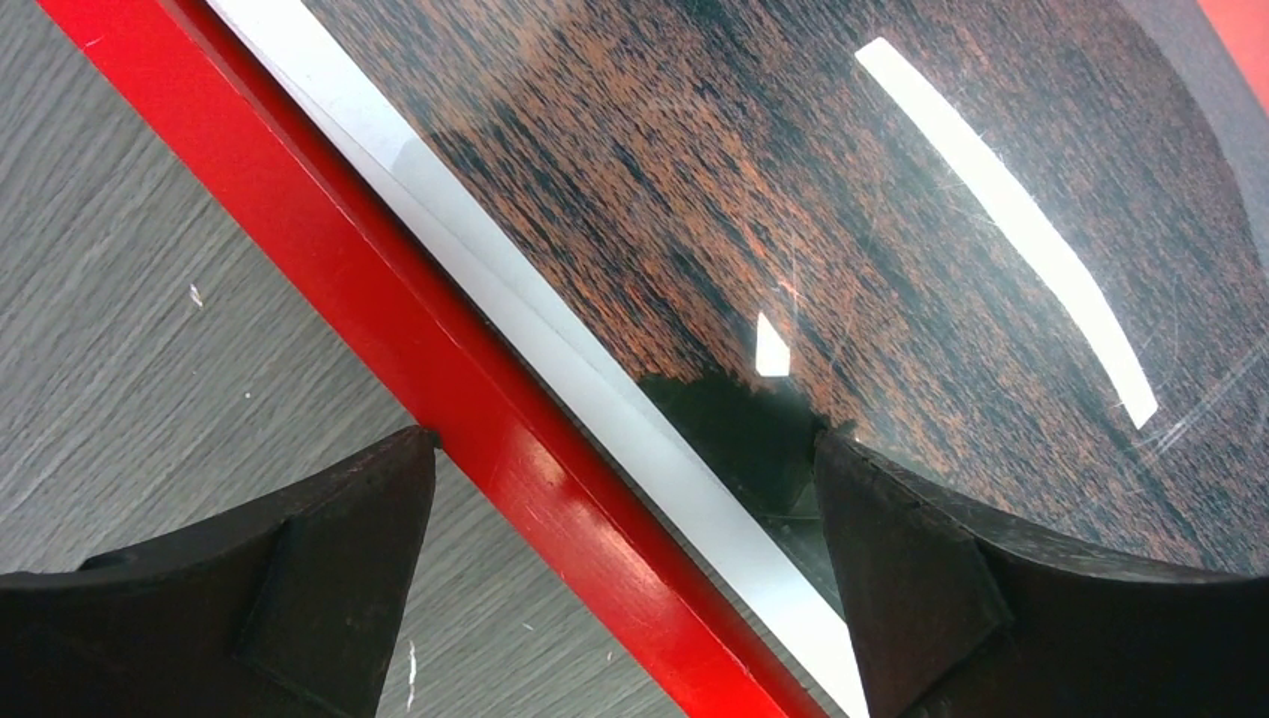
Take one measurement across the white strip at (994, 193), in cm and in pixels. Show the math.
True size ≈ 10.4 cm
Edge pixels: (878, 39), (1157, 408)
Size in pixels = √((1157 - 878)² + (408 - 39)²) = 463 px
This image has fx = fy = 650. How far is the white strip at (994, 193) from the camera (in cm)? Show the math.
Depth = focal length × true size / size in pixels = 650 × 10.4 / 463 = 14.6 cm
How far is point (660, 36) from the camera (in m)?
0.134
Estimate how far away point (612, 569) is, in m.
0.154
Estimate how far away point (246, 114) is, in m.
0.131
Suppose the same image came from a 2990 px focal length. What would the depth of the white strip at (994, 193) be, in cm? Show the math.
Depth = focal length × true size / size in pixels = 2990 × 10.4 / 463 = 67.2 cm
